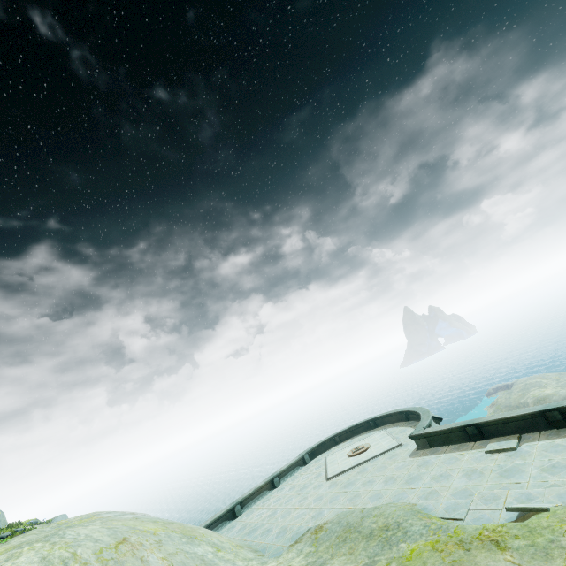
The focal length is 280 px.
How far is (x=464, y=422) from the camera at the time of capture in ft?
51.4

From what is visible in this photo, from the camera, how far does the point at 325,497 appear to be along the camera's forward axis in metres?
16.8

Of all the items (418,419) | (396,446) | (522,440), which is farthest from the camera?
(418,419)

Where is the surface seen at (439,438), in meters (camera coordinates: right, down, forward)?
(9.07, 9.02, 16.45)

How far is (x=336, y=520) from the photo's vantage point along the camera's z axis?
12.7 m

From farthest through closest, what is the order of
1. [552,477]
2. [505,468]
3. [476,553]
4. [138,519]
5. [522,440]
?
[138,519], [522,440], [505,468], [552,477], [476,553]

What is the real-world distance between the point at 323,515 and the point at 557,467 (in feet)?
34.6

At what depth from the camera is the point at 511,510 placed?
840 cm

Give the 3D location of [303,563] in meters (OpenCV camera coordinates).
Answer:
(0.77, 10.40, 10.48)

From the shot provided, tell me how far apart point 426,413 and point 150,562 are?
18203 mm

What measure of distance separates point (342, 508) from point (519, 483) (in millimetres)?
8167

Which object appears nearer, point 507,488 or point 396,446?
point 507,488

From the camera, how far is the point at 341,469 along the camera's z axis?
19.8 meters

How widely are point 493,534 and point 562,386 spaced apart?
5068 cm

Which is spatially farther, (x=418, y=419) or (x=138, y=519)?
(x=418, y=419)

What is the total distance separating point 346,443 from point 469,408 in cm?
7010

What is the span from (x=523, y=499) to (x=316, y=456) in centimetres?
1959

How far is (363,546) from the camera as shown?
32.7 feet

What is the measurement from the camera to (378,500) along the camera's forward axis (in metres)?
13.7

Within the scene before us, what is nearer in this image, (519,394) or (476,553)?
(476,553)

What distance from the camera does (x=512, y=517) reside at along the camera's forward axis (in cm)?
876

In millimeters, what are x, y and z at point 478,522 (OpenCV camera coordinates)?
(6374, 7819, 9250)

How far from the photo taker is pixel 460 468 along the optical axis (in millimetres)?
13125
